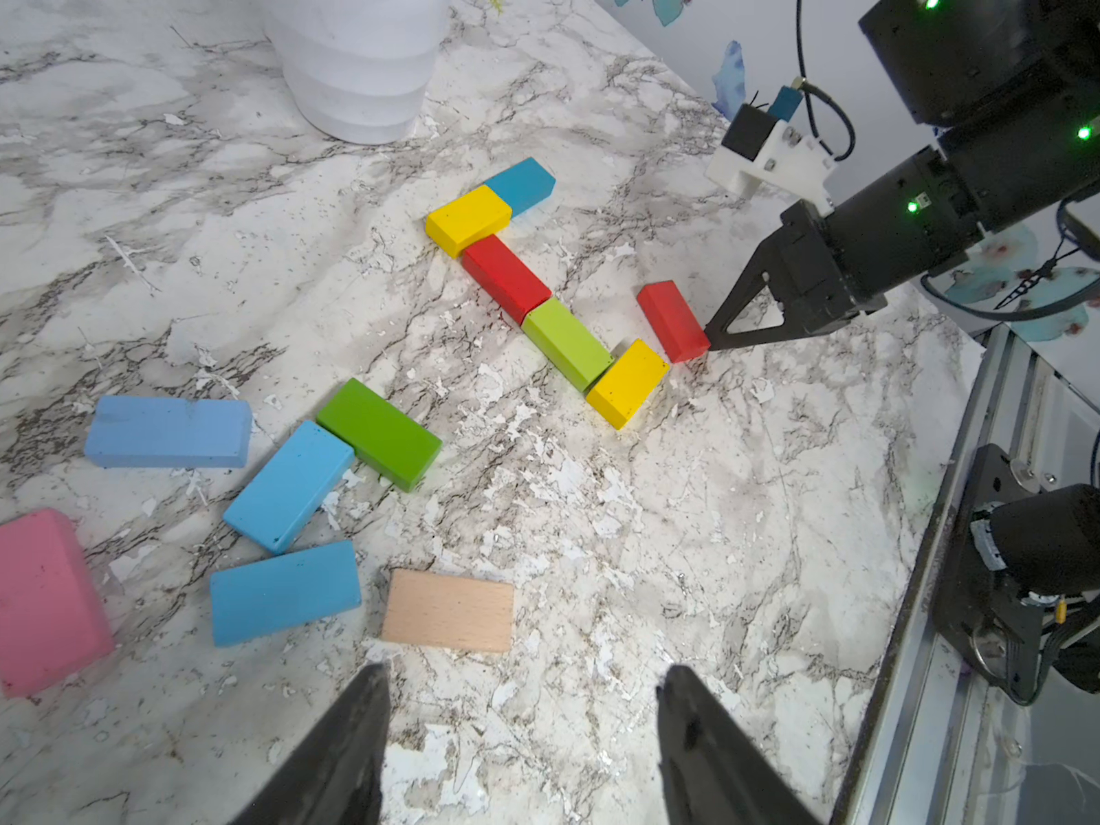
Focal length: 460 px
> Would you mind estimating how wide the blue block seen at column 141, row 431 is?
3.1 centimeters
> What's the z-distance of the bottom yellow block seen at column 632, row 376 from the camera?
31.2 centimeters
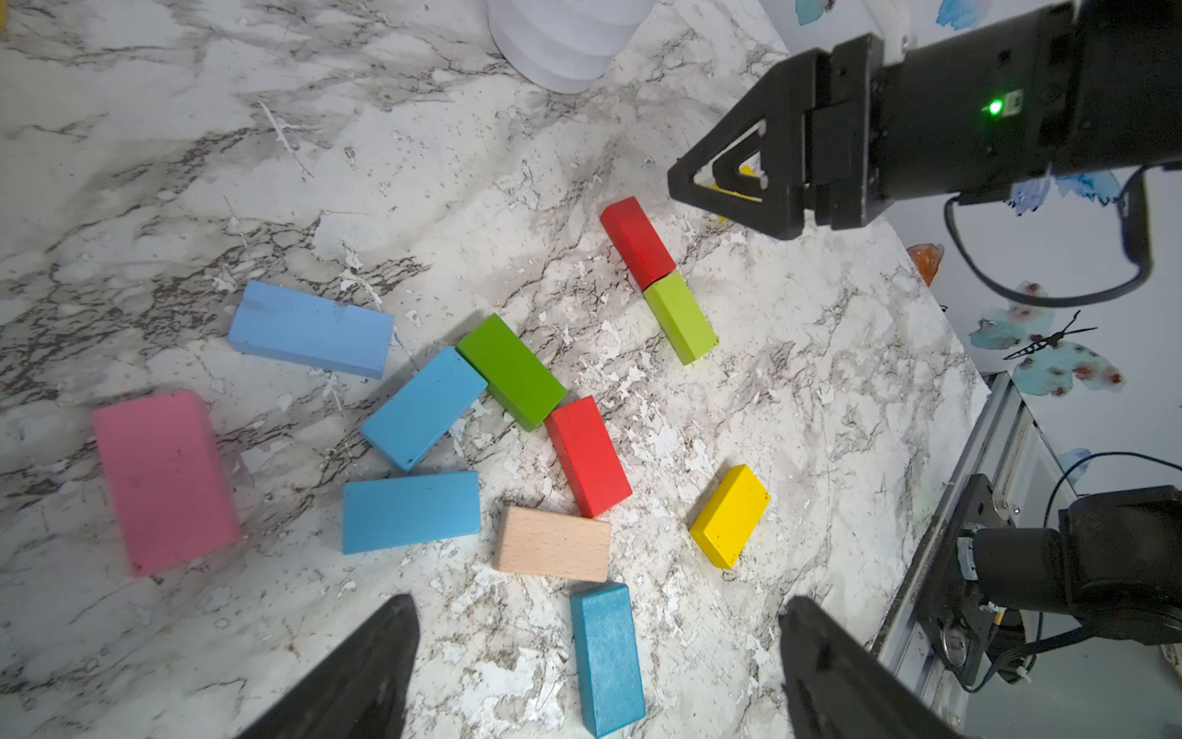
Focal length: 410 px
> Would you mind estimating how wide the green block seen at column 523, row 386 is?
3.1 centimeters
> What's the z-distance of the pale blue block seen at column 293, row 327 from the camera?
18.8 centimeters
